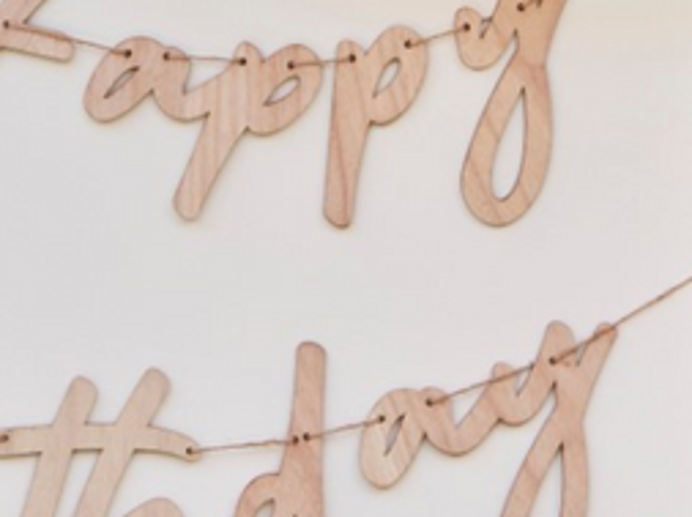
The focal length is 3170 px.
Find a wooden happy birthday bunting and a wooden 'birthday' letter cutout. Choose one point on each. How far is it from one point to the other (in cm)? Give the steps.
Wooden happy birthday bunting: pixel (116, 441), depth ≈ 236.5 cm
Wooden 'birthday' letter cutout: pixel (507, 408), depth ≈ 237.2 cm
Gap in the image plane ≈ 29.4 cm
Depth gap = 237.2 - 236.5 = 0.7 cm
Distance = sqrt(gap in the image plane^2 + depth gap^2) = sqrt(29.4^2 + 0.7^2) = 29.4 cm
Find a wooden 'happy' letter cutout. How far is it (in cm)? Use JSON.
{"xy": [512, 91], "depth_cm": 239.6}
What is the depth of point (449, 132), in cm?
239.6
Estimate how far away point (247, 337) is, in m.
2.383
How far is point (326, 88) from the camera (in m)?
2.399
